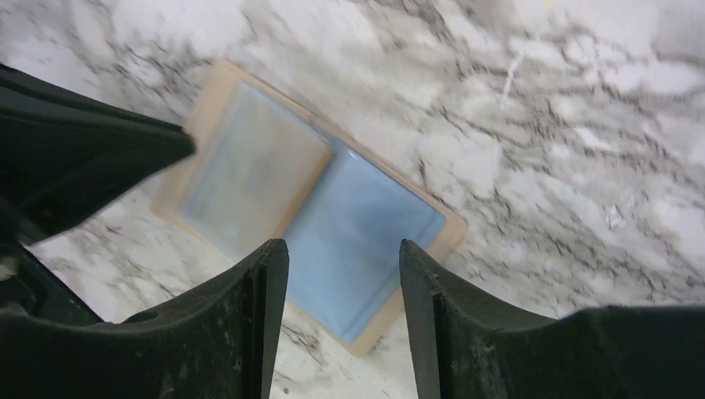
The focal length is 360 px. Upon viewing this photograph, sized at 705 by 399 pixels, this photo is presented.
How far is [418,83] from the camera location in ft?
0.596

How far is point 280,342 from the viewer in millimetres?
234

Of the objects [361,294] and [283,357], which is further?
[283,357]

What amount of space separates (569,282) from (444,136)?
0.094 m

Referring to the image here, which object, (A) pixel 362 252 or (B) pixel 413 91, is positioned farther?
(A) pixel 362 252

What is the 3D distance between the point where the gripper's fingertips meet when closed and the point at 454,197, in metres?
0.070

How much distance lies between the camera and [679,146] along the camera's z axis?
153 mm

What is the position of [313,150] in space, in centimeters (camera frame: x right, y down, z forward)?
(-2.3, -2.9, 20.4)

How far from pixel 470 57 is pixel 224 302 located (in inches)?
6.09

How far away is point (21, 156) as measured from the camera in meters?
0.151

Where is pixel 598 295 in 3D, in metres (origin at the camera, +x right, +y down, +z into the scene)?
(0.117, 0.045, 0.172)

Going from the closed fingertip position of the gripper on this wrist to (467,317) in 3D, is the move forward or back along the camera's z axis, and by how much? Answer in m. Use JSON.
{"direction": "back", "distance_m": 0.080}

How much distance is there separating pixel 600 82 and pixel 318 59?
0.446 feet

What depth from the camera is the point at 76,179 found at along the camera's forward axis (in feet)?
0.558

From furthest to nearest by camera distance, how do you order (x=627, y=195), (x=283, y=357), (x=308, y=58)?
(x=283, y=357) → (x=308, y=58) → (x=627, y=195)

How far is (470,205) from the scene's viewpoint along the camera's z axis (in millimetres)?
184

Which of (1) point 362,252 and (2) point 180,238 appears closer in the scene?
(1) point 362,252

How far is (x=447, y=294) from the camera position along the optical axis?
87 millimetres

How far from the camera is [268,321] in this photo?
0.115 meters

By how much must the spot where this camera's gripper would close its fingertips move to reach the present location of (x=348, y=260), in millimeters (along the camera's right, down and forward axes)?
(2, 15, 60)

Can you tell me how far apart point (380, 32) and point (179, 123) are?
13.9cm

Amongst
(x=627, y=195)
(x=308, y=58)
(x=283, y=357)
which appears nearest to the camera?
(x=627, y=195)

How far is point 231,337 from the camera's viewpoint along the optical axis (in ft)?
0.272

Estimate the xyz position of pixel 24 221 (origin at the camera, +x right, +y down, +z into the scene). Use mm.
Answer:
(-145, 9, 157)

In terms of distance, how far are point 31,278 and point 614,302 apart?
415 mm

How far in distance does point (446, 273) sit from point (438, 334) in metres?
0.028

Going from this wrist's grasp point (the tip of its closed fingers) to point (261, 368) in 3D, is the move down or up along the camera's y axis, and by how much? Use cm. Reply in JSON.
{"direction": "down", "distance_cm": 3.1}
